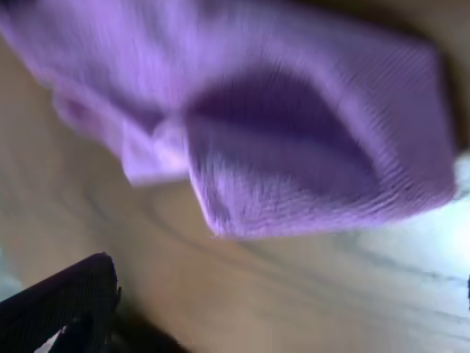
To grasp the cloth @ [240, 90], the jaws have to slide left.
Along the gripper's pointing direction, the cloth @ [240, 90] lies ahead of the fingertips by 2.9 in.
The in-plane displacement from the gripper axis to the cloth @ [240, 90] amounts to 0.8 in to the left and 1.2 in up.
